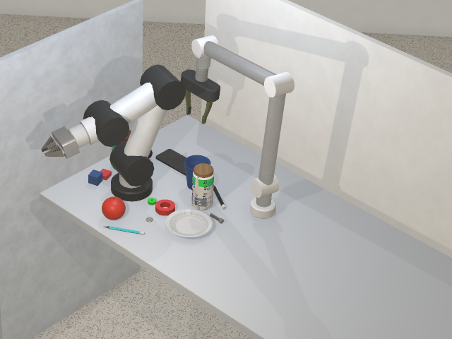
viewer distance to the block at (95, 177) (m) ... 3.9
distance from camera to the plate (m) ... 3.8
